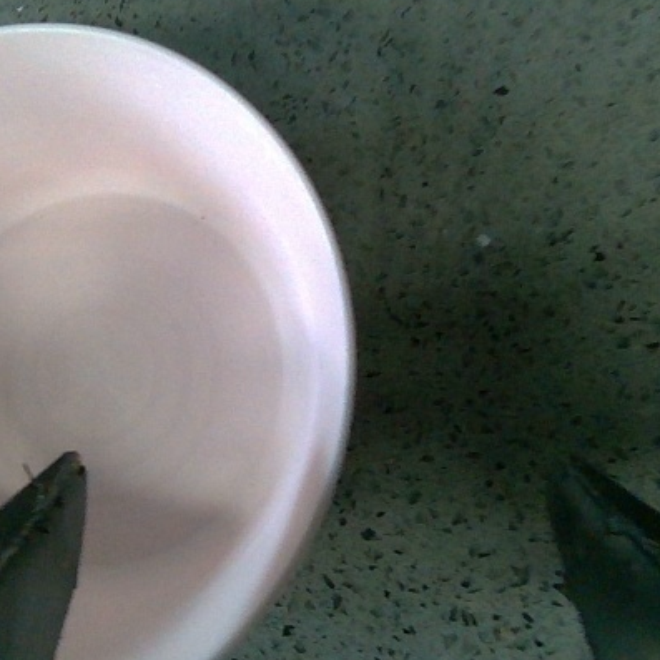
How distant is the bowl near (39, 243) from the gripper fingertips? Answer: Approximately 0.085 meters.
